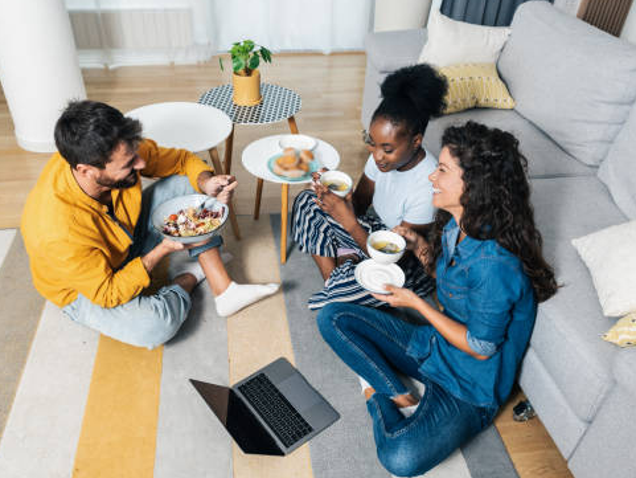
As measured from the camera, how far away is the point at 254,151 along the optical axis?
81.7 inches

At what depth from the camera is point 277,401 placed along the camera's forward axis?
167 centimetres

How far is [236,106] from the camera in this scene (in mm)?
2276

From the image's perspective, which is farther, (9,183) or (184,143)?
(9,183)

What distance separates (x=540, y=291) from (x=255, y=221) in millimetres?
1426

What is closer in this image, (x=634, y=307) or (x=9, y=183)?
(x=634, y=307)

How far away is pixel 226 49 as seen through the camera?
4.26 metres

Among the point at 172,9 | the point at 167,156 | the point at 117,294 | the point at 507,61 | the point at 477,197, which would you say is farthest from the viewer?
the point at 172,9

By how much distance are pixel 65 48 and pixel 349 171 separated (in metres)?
1.75

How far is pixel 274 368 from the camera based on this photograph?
5.84 feet

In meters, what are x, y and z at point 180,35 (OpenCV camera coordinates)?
(-1.12, -1.65, 4.01)

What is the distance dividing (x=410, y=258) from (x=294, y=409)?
2.23 ft

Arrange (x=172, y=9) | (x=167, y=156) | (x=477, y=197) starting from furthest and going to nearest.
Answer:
(x=172, y=9)
(x=167, y=156)
(x=477, y=197)

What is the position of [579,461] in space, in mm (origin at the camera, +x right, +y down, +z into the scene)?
(720, 612, 1387)

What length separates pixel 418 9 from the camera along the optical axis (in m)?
3.72

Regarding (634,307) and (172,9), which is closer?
(634,307)

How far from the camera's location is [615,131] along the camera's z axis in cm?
211

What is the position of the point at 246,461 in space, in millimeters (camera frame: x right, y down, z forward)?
(-218, 677, 1507)

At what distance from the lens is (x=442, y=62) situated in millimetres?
2613

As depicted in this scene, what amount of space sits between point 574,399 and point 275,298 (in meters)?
1.13

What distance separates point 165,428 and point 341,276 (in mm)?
783

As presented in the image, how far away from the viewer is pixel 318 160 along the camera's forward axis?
79.8 inches

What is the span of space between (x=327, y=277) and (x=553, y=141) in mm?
1249
